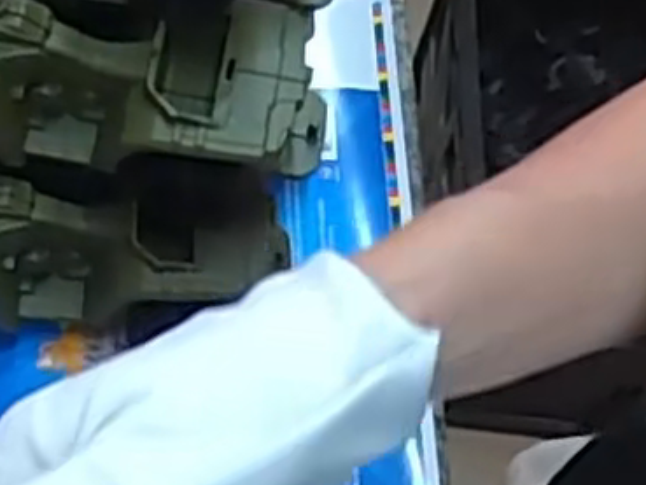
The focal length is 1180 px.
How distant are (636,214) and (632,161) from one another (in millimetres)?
15

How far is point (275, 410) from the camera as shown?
259 millimetres

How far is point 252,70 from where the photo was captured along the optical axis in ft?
1.554

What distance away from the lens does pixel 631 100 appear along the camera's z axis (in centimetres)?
35.3

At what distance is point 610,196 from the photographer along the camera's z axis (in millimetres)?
318

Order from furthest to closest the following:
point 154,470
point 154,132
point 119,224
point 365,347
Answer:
point 119,224 → point 154,132 → point 365,347 → point 154,470

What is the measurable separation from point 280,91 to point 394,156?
0.161 metres

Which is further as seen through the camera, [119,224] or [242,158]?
[119,224]

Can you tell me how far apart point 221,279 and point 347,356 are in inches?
9.37

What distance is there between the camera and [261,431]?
0.841 ft

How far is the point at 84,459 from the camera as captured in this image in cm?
24.6

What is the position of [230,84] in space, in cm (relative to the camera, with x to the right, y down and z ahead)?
(-3.7, -6.3, 47.3)

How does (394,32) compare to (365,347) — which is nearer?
(365,347)

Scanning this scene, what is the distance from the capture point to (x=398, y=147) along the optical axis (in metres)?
0.628

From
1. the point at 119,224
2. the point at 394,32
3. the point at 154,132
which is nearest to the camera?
the point at 154,132

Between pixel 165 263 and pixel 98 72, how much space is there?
0.085m

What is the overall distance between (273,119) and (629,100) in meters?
0.158

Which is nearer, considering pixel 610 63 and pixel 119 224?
pixel 119 224

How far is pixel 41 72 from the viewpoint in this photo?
0.470m

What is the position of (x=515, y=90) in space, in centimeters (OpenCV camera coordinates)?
(20.5, -16.4, 130.1)

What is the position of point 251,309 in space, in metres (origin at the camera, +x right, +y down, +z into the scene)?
(-0.017, 0.016, 0.282)

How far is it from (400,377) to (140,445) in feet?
0.201

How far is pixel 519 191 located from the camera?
313 mm
